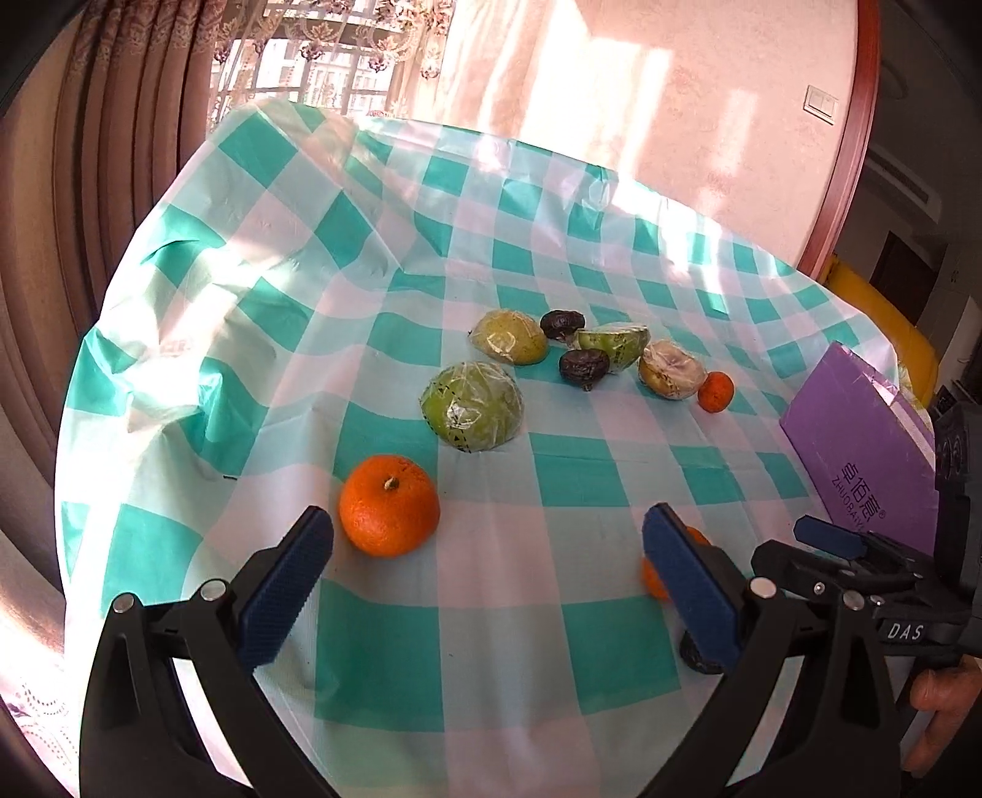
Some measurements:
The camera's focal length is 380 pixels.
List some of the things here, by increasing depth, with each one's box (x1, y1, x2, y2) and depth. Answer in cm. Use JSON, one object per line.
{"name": "dark purple fruit", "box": [679, 630, 724, 675], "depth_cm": 13.4}
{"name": "plastic-wrapped green fruit", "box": [420, 362, 524, 452], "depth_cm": 20.7}
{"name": "dark purple fruit", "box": [559, 349, 610, 391], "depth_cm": 27.1}
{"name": "plastic-wrapped green fruit", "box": [576, 322, 650, 373], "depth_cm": 28.1}
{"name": "plastic-wrapped green fruit", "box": [470, 309, 548, 365], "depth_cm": 28.6}
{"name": "plastic-wrapped yellow fruit", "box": [638, 339, 707, 400], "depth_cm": 28.8}
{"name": "dark purple fruit", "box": [540, 310, 586, 342], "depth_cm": 31.8}

